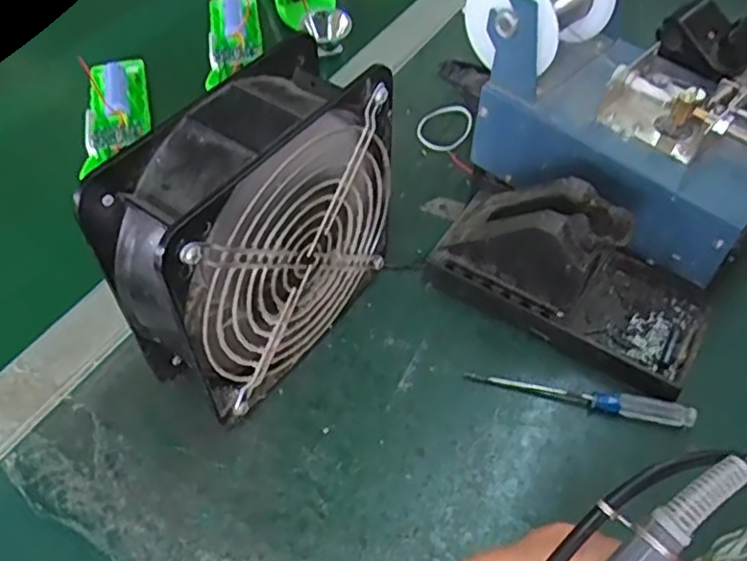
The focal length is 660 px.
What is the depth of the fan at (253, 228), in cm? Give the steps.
Edges: (103, 274), (391, 76)
True size across the line of sight ≈ 17.7 cm
Apparent size = √((391 - 103)² + (274 - 76)²) = 349 px
Distance from the camera = focal length · true size / apparent size = 660 · 17.7 / 349 = 33.5 cm
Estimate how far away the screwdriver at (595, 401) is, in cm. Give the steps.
Edges: (464, 374), (695, 418)
True size across the line of sight ≈ 12.8 cm
Apparent size = √((695 - 464)² + (418 - 374)²) = 235 px
Distance from the camera = focal length · true size / apparent size = 660 · 12.8 / 235 = 35.9 cm
